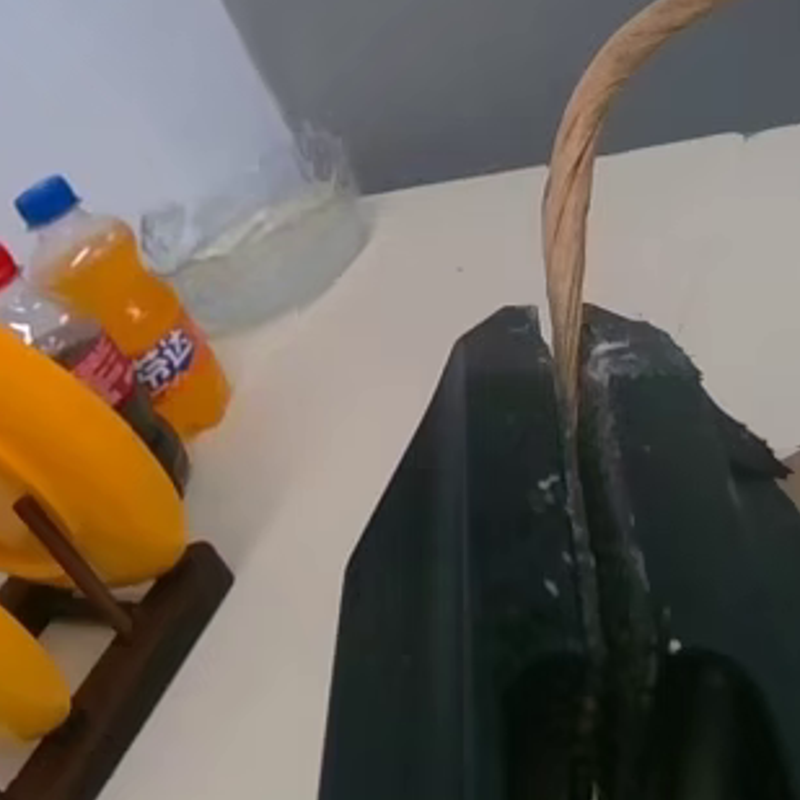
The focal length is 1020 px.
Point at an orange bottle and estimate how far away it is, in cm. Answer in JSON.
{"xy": [86, 260], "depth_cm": 50.0}
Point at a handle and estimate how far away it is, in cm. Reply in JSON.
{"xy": [570, 273], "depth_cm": 9.1}
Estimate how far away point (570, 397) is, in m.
0.076
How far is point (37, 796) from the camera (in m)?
0.351
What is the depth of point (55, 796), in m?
0.351
